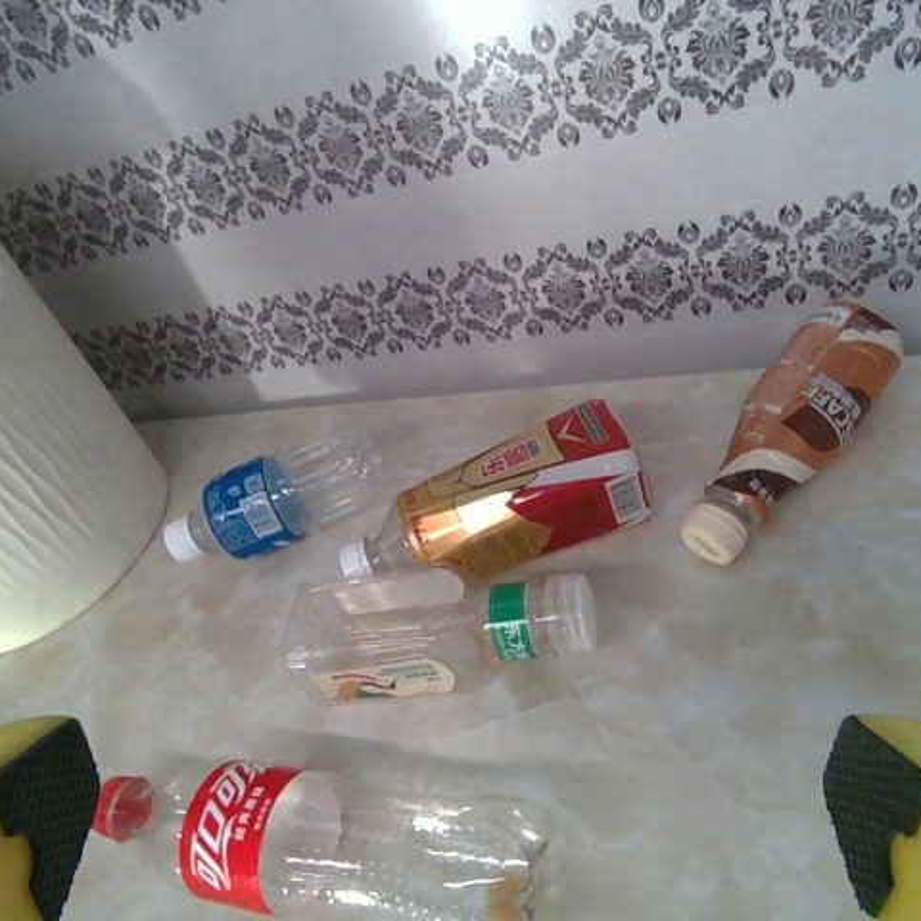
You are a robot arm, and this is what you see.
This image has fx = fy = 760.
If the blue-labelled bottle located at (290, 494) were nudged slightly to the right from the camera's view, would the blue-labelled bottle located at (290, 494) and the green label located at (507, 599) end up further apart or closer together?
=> closer together
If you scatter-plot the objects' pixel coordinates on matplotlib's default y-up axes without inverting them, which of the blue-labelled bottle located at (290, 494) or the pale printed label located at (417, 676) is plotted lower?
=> the blue-labelled bottle
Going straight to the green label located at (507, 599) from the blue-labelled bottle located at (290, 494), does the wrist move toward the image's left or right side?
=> right
